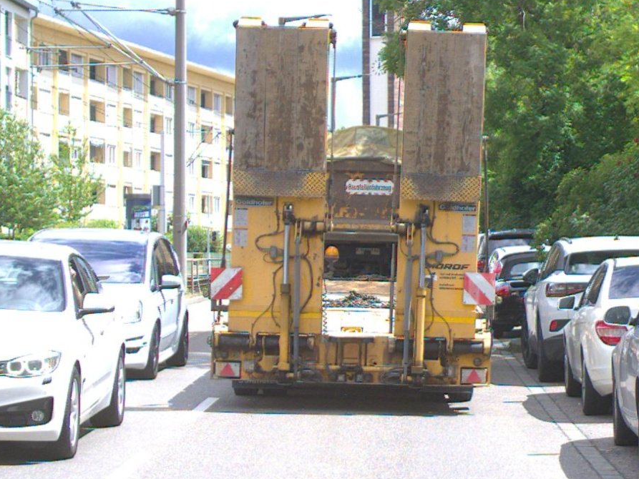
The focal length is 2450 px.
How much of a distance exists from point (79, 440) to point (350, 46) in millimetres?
5956

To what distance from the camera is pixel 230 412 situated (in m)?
22.0

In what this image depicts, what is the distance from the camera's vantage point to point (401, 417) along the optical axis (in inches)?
862

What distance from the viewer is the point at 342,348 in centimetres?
2181

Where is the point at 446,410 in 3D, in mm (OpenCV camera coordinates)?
(1205, 1602, 23115)

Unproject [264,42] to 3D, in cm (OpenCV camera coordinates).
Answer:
(-48, -171, 2149)

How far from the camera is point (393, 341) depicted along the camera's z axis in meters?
21.8

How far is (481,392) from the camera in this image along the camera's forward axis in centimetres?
2185

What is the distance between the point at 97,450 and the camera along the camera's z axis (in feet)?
55.9

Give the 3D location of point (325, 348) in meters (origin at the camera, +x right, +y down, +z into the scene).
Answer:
(0.06, 0.96, 21.74)

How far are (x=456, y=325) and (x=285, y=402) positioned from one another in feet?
8.10

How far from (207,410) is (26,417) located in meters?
5.66

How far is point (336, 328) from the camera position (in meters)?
21.6

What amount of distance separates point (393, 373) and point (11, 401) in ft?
19.5

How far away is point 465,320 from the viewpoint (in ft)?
71.0

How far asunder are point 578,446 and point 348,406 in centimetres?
440

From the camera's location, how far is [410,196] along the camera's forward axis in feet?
107
